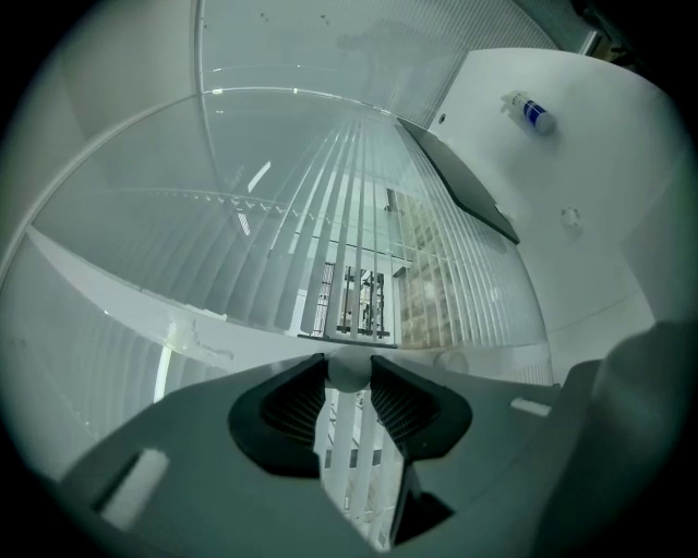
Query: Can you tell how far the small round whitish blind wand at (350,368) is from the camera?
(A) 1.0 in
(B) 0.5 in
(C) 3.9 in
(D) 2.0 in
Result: (C) 3.9 in
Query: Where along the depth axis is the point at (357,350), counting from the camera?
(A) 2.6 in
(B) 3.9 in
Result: (B) 3.9 in
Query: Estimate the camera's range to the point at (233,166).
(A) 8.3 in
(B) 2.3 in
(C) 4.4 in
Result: (A) 8.3 in
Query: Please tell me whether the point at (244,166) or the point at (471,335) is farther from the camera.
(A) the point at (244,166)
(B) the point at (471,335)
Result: (A) the point at (244,166)
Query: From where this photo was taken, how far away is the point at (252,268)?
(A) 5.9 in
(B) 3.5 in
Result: (A) 5.9 in
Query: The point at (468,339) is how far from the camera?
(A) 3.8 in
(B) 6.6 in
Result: (B) 6.6 in
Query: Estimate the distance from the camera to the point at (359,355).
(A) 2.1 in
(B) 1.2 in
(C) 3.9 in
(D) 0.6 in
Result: (C) 3.9 in
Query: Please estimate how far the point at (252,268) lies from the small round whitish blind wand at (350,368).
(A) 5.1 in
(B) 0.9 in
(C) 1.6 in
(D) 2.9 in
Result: (A) 5.1 in
